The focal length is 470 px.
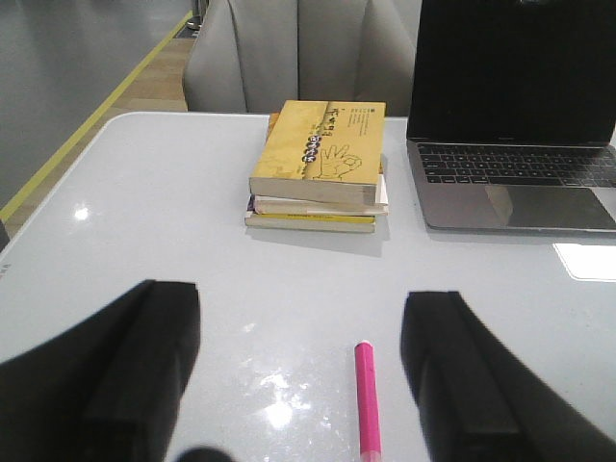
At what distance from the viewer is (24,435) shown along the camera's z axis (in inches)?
2.41

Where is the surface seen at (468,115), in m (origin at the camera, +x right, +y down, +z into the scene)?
(0.232, -0.138, 0.690)

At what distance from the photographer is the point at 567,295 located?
1.563 feet

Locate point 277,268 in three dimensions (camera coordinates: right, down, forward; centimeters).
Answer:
(-3.3, 6.3, 50.6)

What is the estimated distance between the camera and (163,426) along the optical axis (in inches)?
3.28

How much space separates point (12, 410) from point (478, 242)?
0.531m

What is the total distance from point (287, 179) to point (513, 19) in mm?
378

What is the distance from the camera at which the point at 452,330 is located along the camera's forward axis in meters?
0.094

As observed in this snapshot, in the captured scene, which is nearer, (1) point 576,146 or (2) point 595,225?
(2) point 595,225

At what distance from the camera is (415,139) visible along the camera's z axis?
2.328 ft

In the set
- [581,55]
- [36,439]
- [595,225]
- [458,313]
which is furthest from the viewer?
[581,55]

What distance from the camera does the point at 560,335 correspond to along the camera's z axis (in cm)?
43.8

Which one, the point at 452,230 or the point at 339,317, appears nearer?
the point at 339,317

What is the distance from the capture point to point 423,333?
0.310 ft

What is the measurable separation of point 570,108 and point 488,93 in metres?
0.120

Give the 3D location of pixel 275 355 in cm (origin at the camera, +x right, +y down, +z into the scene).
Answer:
(-2.9, 12.9, 41.9)

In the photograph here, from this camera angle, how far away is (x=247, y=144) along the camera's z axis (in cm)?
71.3

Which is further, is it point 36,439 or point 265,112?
point 265,112

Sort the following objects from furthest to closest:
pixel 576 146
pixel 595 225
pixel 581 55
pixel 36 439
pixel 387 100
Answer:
pixel 387 100 > pixel 576 146 > pixel 581 55 > pixel 595 225 > pixel 36 439

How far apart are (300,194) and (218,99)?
0.493 metres

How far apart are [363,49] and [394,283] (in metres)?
0.641

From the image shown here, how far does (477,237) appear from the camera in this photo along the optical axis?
1.794 ft

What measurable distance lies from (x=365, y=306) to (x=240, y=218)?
19.6 centimetres
